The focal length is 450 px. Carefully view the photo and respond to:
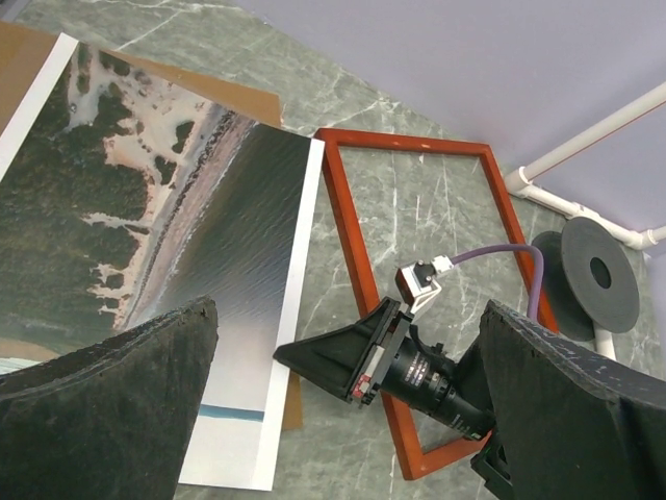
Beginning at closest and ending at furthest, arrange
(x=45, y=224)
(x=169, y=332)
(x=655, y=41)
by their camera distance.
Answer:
(x=169, y=332), (x=45, y=224), (x=655, y=41)

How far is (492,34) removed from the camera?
0.584 meters

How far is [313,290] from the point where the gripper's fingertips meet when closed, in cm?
36.9

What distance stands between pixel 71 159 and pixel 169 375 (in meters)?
0.407

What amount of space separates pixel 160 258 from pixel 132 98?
0.603 ft

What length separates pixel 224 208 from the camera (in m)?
0.499

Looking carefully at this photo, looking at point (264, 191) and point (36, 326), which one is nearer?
point (36, 326)

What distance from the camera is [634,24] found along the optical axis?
0.531 meters

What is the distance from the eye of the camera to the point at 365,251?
54.9 cm

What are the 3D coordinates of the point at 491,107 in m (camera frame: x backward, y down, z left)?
(-0.691, -0.224, -0.251)

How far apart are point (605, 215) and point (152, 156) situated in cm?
81.8

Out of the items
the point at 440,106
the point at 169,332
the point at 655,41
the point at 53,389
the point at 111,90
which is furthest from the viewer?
the point at 440,106

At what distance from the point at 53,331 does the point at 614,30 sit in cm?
70.3

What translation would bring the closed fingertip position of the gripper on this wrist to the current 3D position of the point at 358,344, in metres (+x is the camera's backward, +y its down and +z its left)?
(-0.271, 0.070, -0.020)

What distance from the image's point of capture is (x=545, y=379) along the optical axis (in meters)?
0.090

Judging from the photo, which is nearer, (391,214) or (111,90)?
(111,90)

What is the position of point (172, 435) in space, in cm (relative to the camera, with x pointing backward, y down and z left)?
(-11.7, 4.7, 4.1)

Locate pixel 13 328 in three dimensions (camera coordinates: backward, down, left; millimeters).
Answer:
(-375, 63, 255)

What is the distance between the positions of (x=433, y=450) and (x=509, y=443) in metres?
0.421

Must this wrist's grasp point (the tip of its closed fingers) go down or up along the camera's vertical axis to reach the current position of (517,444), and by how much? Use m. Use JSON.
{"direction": "down", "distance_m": 0.030}

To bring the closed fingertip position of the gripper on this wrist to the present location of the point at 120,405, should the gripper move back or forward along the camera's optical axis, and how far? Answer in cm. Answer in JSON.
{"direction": "back", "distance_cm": 5.6}

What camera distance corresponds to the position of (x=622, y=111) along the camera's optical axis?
0.571 metres

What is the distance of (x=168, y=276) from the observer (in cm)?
44.5

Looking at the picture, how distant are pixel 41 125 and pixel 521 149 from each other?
2.250 feet

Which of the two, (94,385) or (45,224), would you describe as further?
(45,224)

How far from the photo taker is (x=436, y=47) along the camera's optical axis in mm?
617

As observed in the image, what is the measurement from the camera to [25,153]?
1.405 ft
